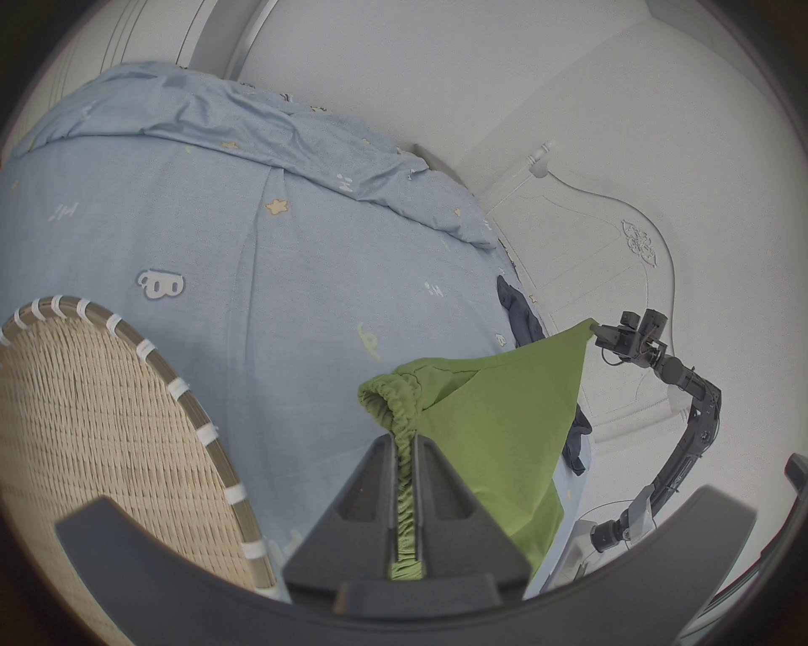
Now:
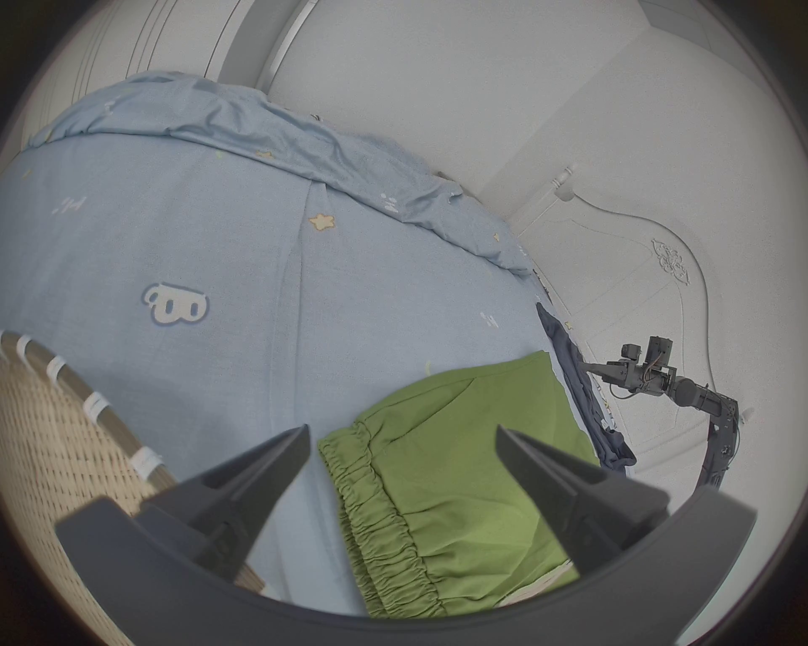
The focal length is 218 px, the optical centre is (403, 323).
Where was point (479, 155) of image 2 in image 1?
[457, 128]
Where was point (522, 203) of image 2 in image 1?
[497, 178]
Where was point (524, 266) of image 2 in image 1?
[487, 240]
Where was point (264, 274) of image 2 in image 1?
[225, 256]
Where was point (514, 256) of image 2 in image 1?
[477, 230]
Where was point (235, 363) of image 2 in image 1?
[204, 324]
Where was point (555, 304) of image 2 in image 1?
[521, 277]
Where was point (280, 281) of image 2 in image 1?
[238, 261]
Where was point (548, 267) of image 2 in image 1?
[517, 242]
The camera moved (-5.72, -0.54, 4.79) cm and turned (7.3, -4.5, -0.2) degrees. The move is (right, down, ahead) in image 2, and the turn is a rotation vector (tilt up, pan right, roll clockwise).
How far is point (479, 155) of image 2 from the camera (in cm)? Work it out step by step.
Same point in image 1: (457, 128)
Lens distortion: too large to triangulate
Estimated depth ≈ 121.3 cm
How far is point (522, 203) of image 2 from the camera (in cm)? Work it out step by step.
Same point in image 1: (497, 178)
Lens distortion: too large to triangulate
Estimated depth ≈ 113.9 cm
